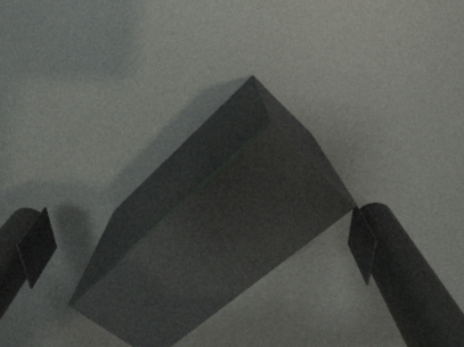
Please estimate how far the surface at (333, 2) lies ahead of the gripper tips along its pointing axis. Roughly is fine. Write numbers in words. Three centimetres.
Compute the up-down displacement of the block from the gripper's pointing axis in the end effector's frame. Roughly is fine. Write numbers in words. Up two centimetres.
How far is the surface at (3, 337) from the tool's pointing line, up or down, in the wrist camera image? Roughly is fine. Write numbers in words. Down nine centimetres.
How much further along its pointing direction must the tool tip go to reach the level of the surface at (3, 337)? Roughly is fine. Write numbers in words. Two centimetres.
